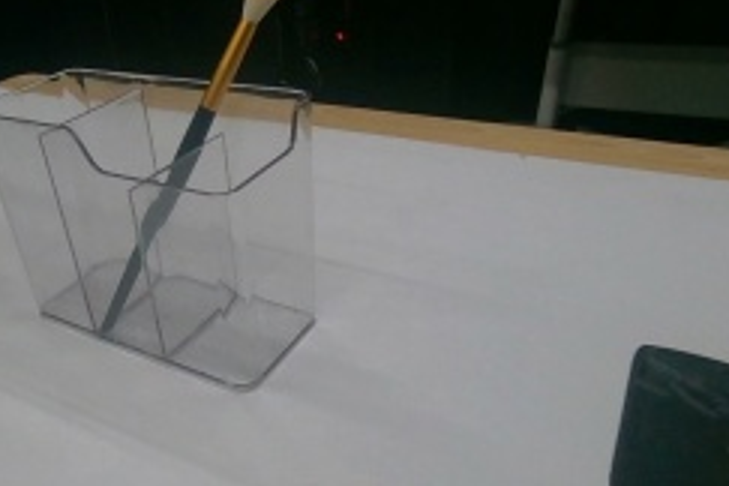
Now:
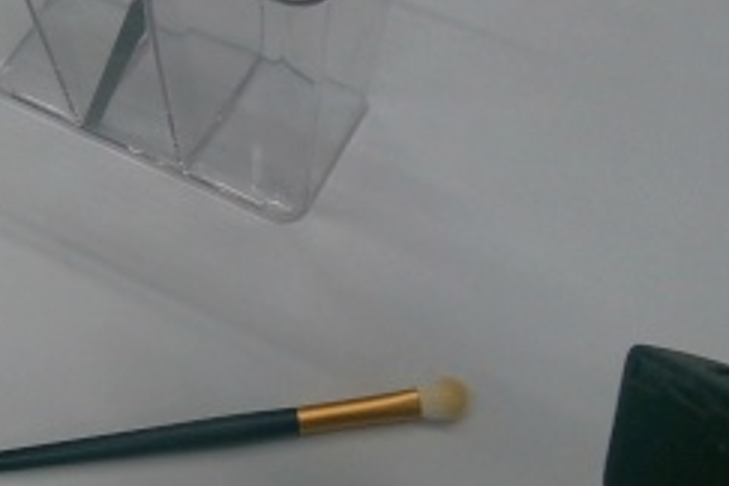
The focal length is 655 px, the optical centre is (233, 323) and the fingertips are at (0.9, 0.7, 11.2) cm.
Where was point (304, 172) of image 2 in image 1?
[259, 358]
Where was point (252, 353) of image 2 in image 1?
[199, 479]
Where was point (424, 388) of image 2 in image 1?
out of view
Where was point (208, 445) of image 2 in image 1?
out of view
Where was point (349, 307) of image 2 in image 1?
[286, 447]
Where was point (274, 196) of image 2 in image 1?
[235, 375]
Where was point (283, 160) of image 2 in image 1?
[244, 352]
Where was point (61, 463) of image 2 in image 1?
out of view
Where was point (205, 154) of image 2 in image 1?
[185, 350]
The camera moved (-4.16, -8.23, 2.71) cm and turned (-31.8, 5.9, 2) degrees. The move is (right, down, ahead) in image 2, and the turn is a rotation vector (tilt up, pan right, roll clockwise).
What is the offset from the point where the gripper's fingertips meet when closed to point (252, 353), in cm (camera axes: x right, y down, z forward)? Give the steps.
In image 1: (199, 479)
Lens distortion: small
Without the rotation = (199, 479) rotated by (31.8, -5.9, -2) degrees = (126, 107)
Disparity in y = 107 − 353 = -246 px
Pixels from centre = 107 − 323 = -216 px
Depth = (focal length × move down − pixels from centre × move ahead) / disparity = (655 × (-8.23) − (-216) × 2.71) / (-246) = (-5390.65 − (-585.36)) / (-246) = -4805.29 / (-246) = 19.5 cm
Right of the camera = (x − centre x) × depth / focal length = (252 − 233) × 19.5 / 655 = 0.6 cm
Down from the camera = (y − centre y) × depth / focal length = (353 − 323) × 19.5 / 655 = 0.9 cm
From the fingertips = (right, down, depth) − fingertips = (0.6, 0.9, 19.5) − (0.9, 0.7, 11.2) = (-0.3, 0.2, 8.3) cm
Would closing now pinch that exact spot? no
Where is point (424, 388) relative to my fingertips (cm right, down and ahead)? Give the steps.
In image 1: out of view, so can't triangulate
Depth by eye ≈ 18.3 cm
Right of the camera = (x − centre x) × depth / focal length = (424 − 233) × 18.3 / 655 = 5.3 cm
Down from the camera = (y − centre y) × depth / focal length = (388 − 323) × 18.3 / 655 = 1.8 cm
From the fingertips = (right, down, depth) − fingertips = (5.3, 1.8, 18.3) − (0.9, 0.7, 11.2) = (4.4, 1.1, 7.1) cm
Would closing now pinch that exact spot? no
